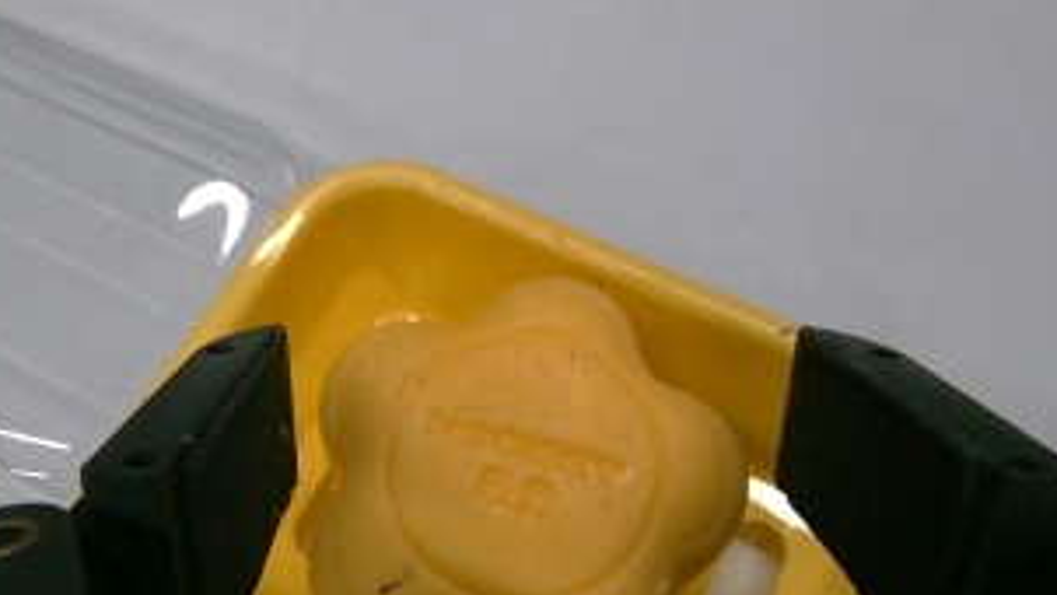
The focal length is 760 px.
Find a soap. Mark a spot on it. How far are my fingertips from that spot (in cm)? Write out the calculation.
Where the fingertips would meet: at (531, 394), depth: about 11.2 cm
Soap: at (530, 505), depth: about 10.1 cm
Ahead = object depth - fingertip depth = 10.1 - 11.2 = -1.1 cm
Right of the fingertips: about -0.1 cm
Down from the fingertips: about 1.4 cm
Distance = sqrt(ahead^2 + right^2 + down^2) = sqrt((-1.1)^2 + (-0.1)^2 + 1.4^2) = 1.8 cm
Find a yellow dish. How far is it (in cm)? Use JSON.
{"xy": [393, 246], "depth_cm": 14.4}
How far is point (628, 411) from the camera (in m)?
0.106
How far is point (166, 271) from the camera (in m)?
0.170
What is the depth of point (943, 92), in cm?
18.6
